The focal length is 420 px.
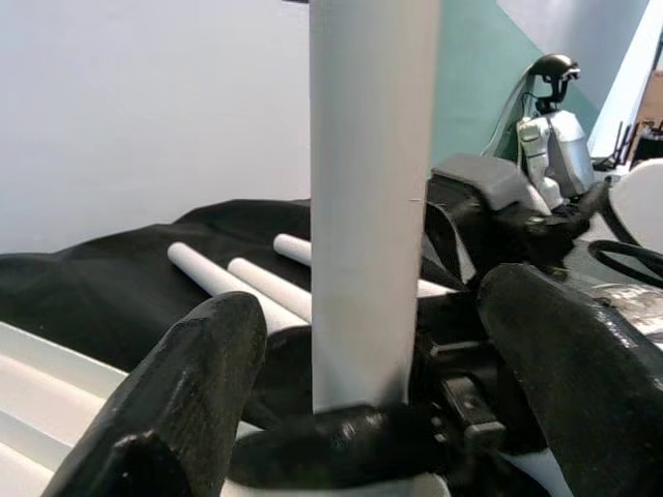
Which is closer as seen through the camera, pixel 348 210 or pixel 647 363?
pixel 647 363

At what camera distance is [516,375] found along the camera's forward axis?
9.2 centimetres

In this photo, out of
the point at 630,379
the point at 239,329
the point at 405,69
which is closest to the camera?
the point at 630,379

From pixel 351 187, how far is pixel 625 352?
75 millimetres

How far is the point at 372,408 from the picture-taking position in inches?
5.25

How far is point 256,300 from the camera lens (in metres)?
0.10

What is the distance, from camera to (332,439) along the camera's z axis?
0.411 feet

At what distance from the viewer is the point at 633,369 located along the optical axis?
6.2 centimetres

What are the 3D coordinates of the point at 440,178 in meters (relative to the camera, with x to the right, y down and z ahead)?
(0.037, -0.024, 0.148)

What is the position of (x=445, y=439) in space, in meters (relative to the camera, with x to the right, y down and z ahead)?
(0.035, 0.060, 0.131)

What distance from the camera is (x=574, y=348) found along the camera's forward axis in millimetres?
72

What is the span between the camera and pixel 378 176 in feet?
0.38

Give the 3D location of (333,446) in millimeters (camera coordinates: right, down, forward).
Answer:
(-1, 60, 125)

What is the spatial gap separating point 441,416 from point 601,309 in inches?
2.96

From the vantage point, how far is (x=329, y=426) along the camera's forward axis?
0.13 metres

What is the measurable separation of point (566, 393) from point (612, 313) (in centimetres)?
1.6

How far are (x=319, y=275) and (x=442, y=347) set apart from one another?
0.05 m

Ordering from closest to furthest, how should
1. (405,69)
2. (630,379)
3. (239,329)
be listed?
(630,379), (239,329), (405,69)

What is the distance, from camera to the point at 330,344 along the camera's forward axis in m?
0.13

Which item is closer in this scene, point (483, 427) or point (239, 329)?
point (239, 329)

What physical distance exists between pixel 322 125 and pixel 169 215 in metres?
0.66

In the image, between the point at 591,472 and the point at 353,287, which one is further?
the point at 353,287
